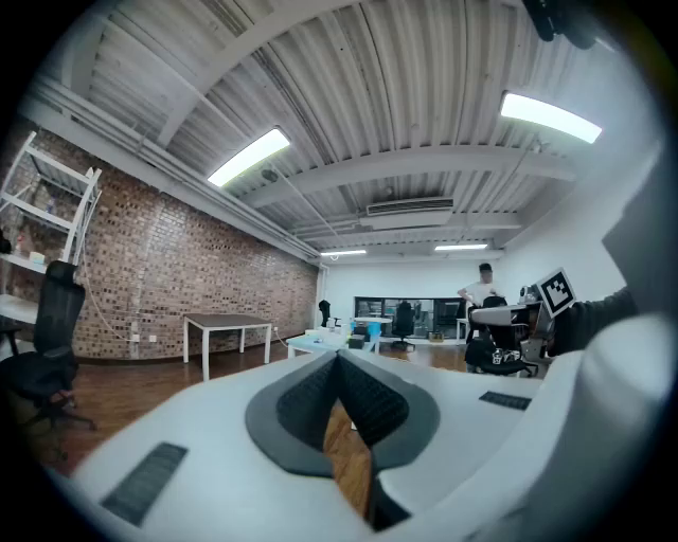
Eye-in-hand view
> How much further away from here is the point at (378,270) than the point at (274,251)? Report lengths in feet. Round it.
6
> Need depth of the point at (446,203) from the camera. Report lengths in feet. Round it.
13
> How far is the point at (334,271) from the point at (446,203)? Report lengths in feet. Round it.
21
> In terms of distance from the camera, does the point at (297,166) exceed the point at (334,271)? True or false?
false
> What is the depth value of the point at (235,366)? Report lengths in feet. Round it.
10
> Compute the depth of the point at (329,215) in camera coordinates. Report lengths in feet. Round it.
19
> Measure how far the point at (378,270) and the point at (235,366) are from each other. Report lengths in feet. Round it.
24
> What's the 3D distance the point at (329,215) to the point at (297,166)? Report lengths in feet. Round it.
8
